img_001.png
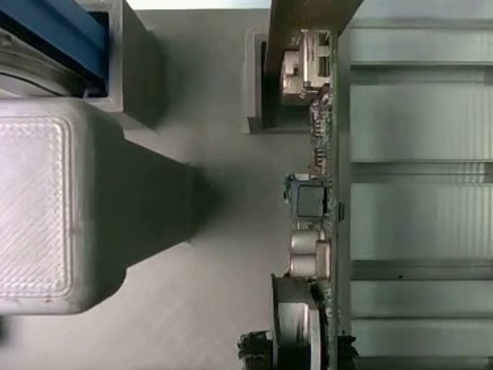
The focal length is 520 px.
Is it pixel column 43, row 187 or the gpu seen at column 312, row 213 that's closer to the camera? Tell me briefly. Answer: I'd say pixel column 43, row 187.
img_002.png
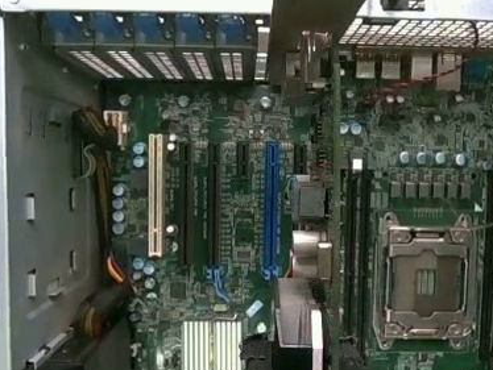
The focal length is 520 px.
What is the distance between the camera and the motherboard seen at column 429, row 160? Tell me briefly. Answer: Around 37.4cm.
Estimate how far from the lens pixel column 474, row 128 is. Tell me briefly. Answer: 37.5cm.
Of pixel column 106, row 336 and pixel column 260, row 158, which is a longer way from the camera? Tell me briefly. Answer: Pixel column 260, row 158 is deeper.
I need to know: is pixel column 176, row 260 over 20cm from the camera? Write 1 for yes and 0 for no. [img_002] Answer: 1
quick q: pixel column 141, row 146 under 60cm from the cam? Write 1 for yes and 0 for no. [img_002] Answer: 1
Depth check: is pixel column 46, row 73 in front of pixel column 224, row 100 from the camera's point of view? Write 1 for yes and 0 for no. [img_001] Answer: 1
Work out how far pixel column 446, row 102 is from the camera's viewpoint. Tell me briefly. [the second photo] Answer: It's about 37.5cm away.
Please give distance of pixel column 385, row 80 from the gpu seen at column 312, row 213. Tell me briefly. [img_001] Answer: 9.3cm or so.
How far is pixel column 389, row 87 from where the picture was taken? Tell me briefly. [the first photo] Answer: 20.8cm from the camera.
